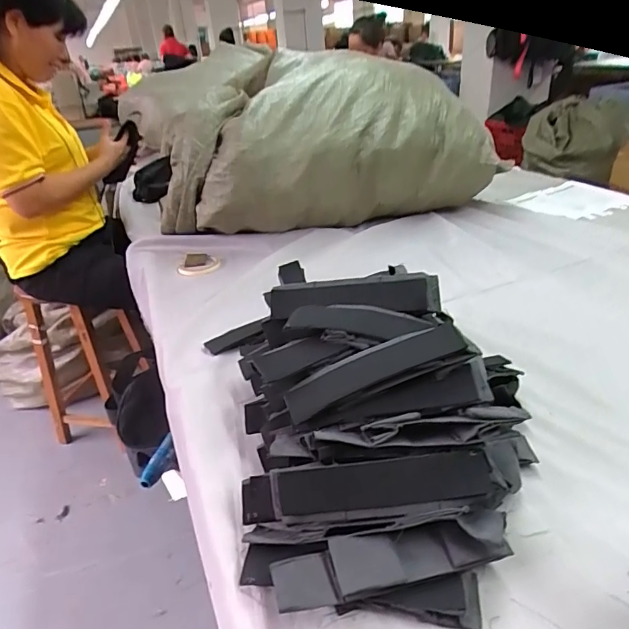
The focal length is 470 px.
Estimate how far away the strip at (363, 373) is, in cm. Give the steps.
Endpoints: (286, 407), (457, 330)
Physical size ~ 18.7 cm
Size in pixels = sqrt((457 - 286)**2 + (407 - 330)**2) = 188 px
Depth = focal length * physical size / size in pixels = 470 * 18.7 / 188 = 46.8 cm
